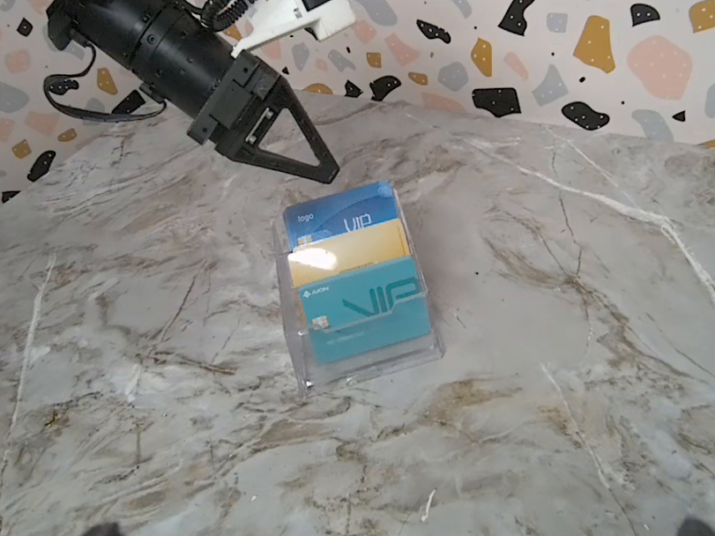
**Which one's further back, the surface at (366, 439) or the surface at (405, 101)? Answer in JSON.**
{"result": "surface at (405, 101)"}

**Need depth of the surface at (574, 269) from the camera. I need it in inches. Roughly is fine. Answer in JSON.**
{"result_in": 18}

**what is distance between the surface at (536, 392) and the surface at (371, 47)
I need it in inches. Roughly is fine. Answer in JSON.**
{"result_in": 18}

